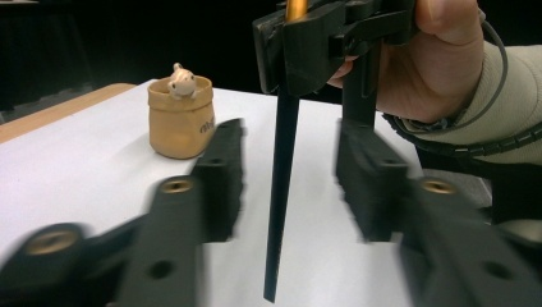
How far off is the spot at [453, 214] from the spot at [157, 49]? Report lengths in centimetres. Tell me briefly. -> From the spot at [157, 49] to the spot at [453, 214] it is 116.5 centimetres.
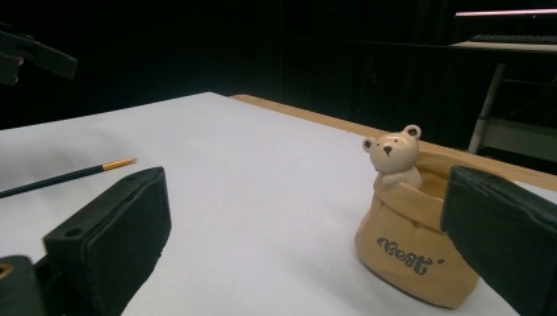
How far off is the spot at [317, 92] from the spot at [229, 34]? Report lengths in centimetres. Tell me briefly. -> From the spot at [229, 34] to the spot at [317, 92] it is 52.4 centimetres.
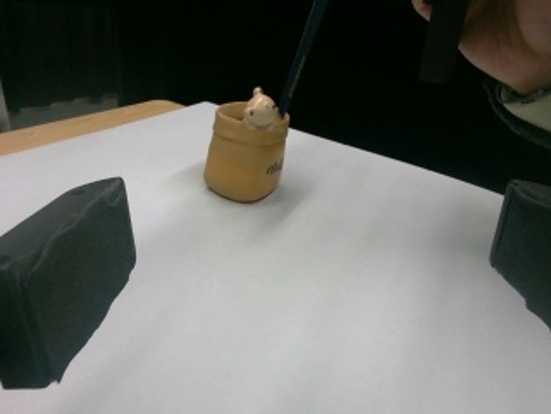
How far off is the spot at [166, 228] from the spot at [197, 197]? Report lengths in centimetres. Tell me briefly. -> From the spot at [197, 197] to the spot at [166, 228] it is 6.1 centimetres.
